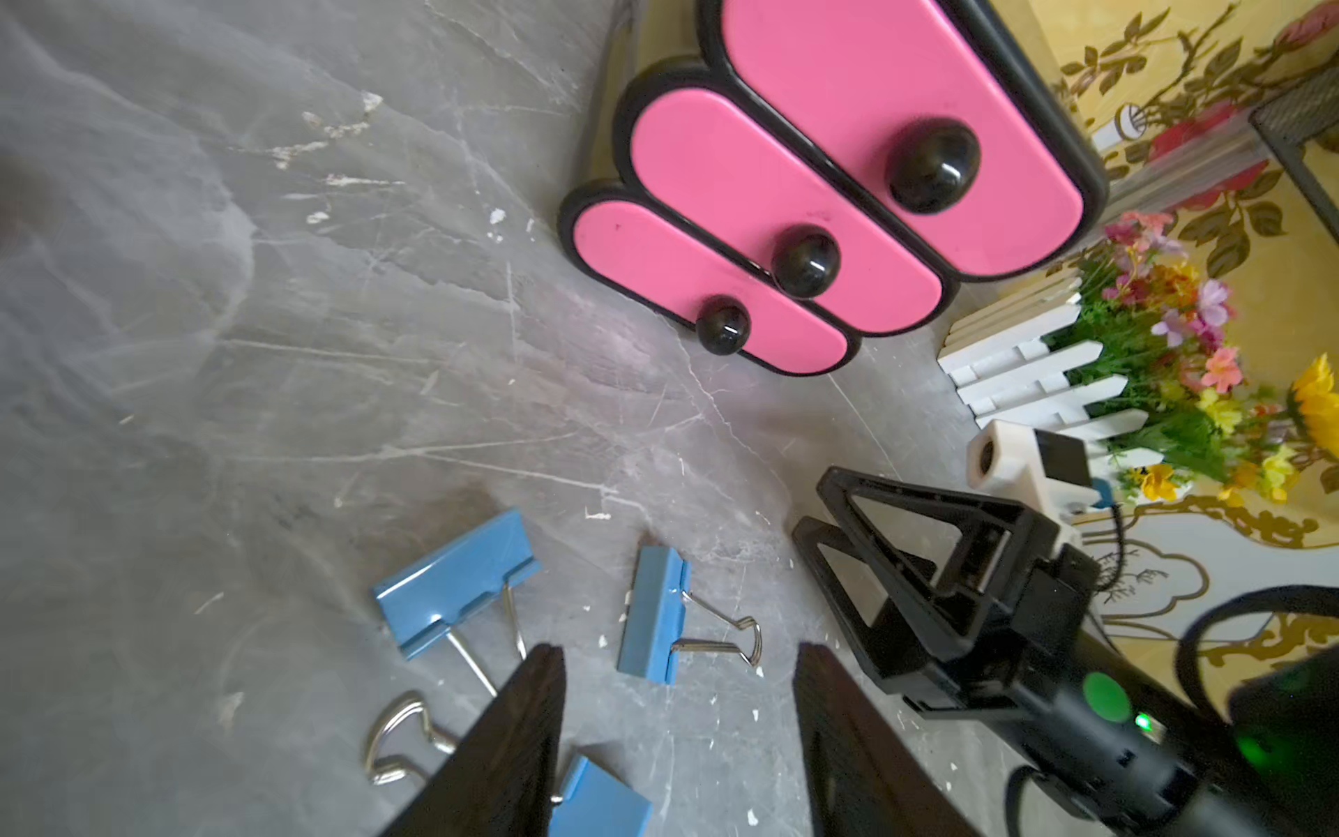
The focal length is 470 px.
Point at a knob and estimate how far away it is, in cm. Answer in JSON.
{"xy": [936, 155], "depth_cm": 15.8}
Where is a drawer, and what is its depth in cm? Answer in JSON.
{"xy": [708, 161], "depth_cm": 19.2}
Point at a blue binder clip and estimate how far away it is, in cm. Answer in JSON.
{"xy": [653, 635], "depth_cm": 19.9}
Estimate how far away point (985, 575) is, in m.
0.175
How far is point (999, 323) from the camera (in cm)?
46.0
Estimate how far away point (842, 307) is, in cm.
25.9
